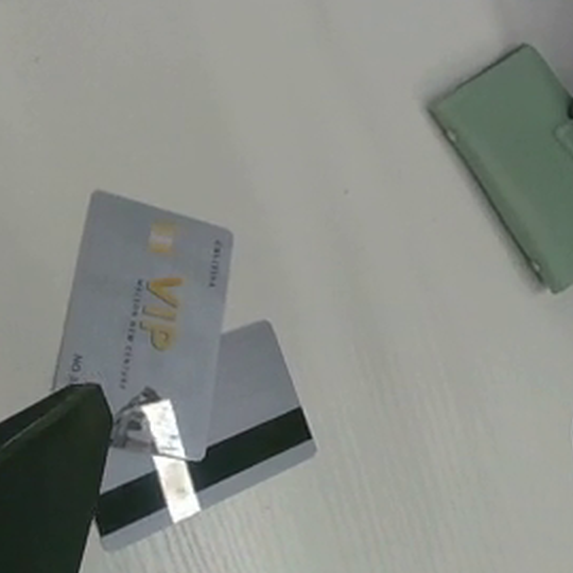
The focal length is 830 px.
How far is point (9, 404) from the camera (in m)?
0.26
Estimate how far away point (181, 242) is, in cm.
29.7
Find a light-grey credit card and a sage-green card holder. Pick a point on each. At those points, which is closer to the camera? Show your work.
Light-grey credit card: pixel (153, 270), depth ≈ 28.9 cm
Sage-green card holder: pixel (548, 170), depth ≈ 39.2 cm
Compare the depths: 28.9 < 39.2
Closer: light-grey credit card
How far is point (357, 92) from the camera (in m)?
0.36
